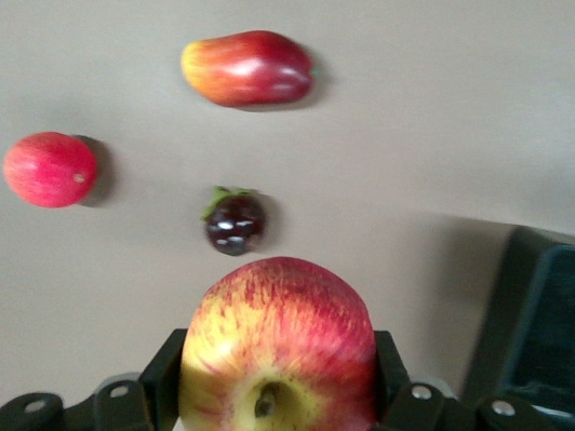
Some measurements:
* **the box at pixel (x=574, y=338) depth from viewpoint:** 15.3 inches
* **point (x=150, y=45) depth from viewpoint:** 16.5 inches
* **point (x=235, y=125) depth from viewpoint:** 16.5 inches
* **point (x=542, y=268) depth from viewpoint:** 11.4 inches
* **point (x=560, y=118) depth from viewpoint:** 13.9 inches
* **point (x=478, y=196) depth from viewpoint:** 15.1 inches
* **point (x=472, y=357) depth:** 16.3 inches
